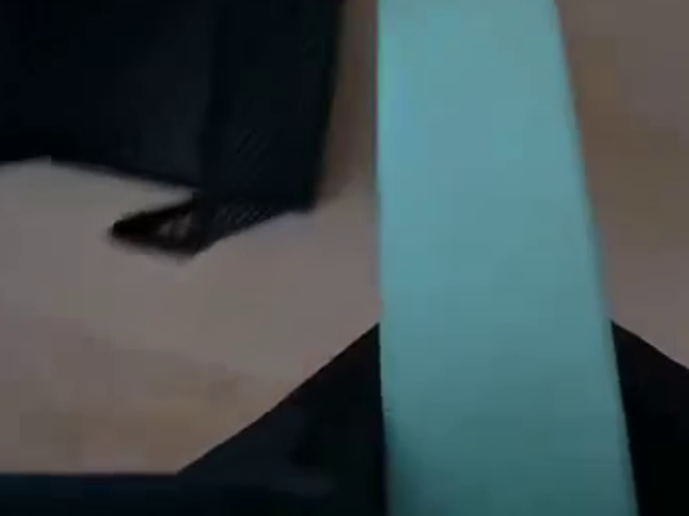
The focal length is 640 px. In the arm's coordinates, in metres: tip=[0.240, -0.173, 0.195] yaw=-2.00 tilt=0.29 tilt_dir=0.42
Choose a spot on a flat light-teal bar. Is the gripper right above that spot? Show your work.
Flat light-teal bar: at (487, 212)
Going straight down, the gripper lands at: (491, 341)
Offset right in the picture ≈ 0.001 m
Offset up in the picture ≈ 0.026 m
Picture right, in the arm's axes = (cos(yaw), sin(yaw)) = (cos(-2.00), sin(-2.00)) = (-0.416, -0.909)
Picture up, in the arm's axes = (-sin(yaw), cos(yaw)) = (0.909, -0.416)
Move = offset right × picture right + offset up × picture up = 0.001 × (-0.416, -0.909) + 0.026 × (0.909, -0.416) = (0.023, -0.012) m
Target = tip + move = (0.240, -0.173) + (0.023, -0.012) = (0.263, -0.185) m
Distance to move = √(0.023² + (-0.012)²) = 0.026 m
Lined up (within 0.02 m)? 0.026 ≥ 0.02, so no
